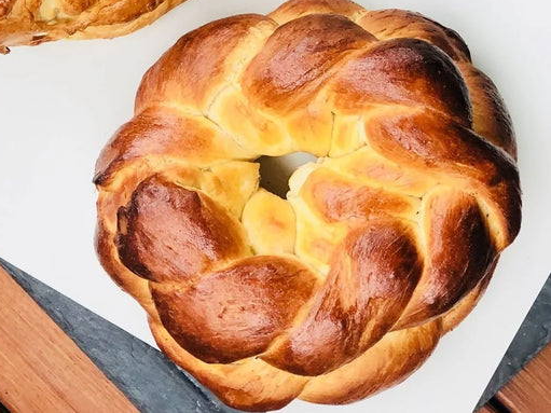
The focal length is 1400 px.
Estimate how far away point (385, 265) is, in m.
0.782
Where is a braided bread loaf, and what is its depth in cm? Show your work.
Location: (334, 215)
Endpoints: (150, 312), (486, 79)
Apparent size = √((486 − 150)² + (312 − 79)²) = 409 px
Actual size ≈ 23.5 cm
Depth = focal length × actual size ÷ apparent size = 1400 × 23.5 ÷ 409 = 80.4 cm
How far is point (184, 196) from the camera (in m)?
0.807
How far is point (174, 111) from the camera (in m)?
0.844
